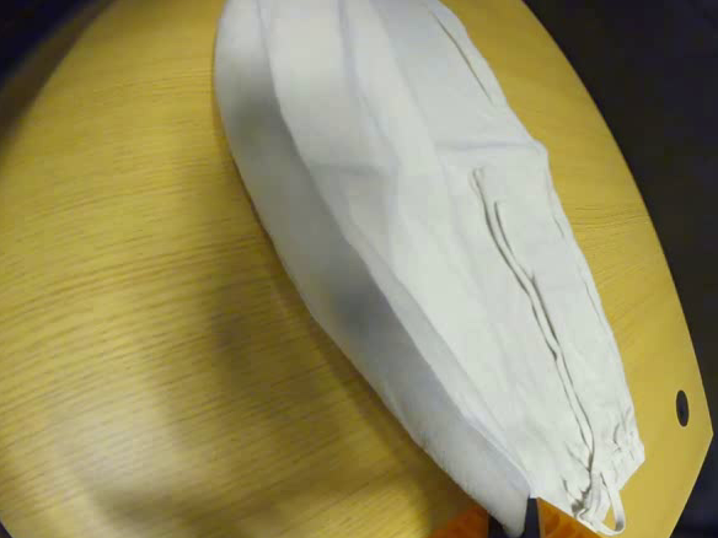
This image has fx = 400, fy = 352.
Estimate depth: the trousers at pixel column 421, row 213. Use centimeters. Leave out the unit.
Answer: 22.9
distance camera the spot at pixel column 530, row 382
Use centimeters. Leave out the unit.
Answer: 22.7
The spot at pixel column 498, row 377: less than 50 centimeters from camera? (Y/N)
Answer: Y
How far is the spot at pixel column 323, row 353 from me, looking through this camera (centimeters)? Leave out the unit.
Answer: 17.9
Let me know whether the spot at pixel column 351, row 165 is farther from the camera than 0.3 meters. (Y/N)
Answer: N
